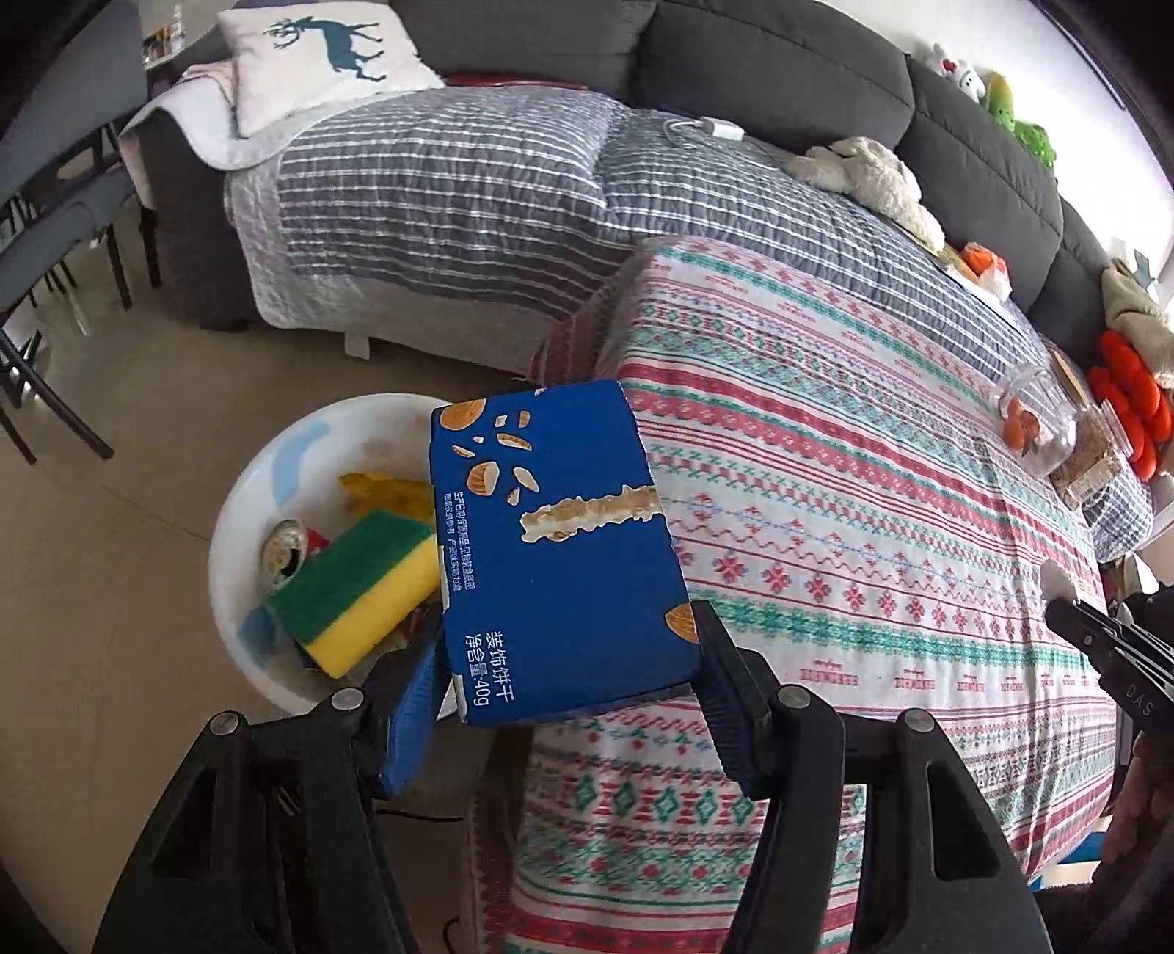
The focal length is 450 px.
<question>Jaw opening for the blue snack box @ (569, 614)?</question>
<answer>Around 55 mm, I'd say.</answer>
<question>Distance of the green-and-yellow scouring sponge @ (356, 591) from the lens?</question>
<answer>Close to 186 mm.</answer>
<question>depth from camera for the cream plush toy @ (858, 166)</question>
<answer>448 mm from the camera.</answer>
